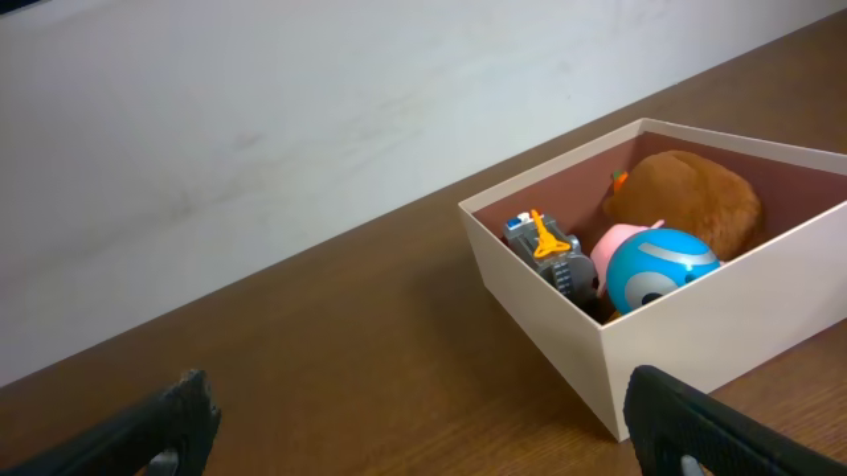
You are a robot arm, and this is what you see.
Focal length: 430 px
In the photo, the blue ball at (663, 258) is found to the right of the gripper.
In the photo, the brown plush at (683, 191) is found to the right of the gripper.
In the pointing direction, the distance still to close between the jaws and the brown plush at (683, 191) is 21.7 centimeters.
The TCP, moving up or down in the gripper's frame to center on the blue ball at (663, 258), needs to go 4.4 centimeters down.
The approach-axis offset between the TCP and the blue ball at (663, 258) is 14.2 centimeters.
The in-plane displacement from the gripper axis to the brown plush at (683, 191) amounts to 18.3 centimeters right and 3.0 centimeters down.
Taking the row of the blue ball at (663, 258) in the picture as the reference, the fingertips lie below it.
